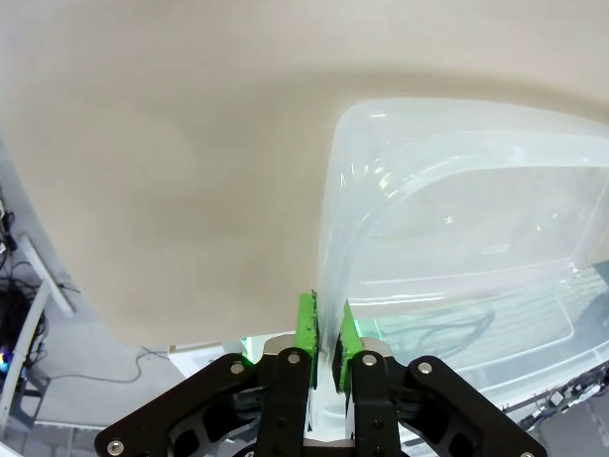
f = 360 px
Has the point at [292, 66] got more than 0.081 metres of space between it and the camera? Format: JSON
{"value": true}
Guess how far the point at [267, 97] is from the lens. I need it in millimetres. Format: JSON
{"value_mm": 170}
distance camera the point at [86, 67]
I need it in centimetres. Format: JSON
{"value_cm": 14.3}
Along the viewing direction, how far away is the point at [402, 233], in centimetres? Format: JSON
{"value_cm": 22.9}
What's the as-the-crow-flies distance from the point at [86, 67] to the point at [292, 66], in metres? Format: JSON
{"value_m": 0.104}
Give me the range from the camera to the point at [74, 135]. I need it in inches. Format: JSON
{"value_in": 6.4}
